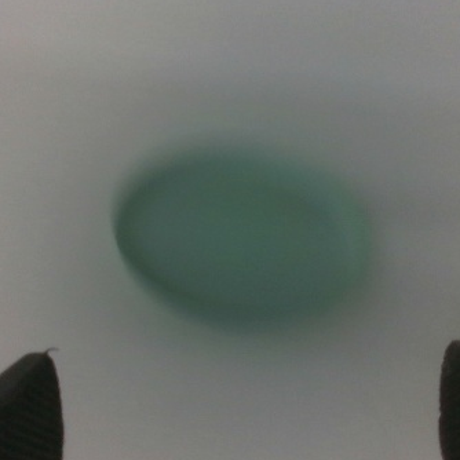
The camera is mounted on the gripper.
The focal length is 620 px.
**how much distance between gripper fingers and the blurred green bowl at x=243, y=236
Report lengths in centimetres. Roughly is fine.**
38 centimetres

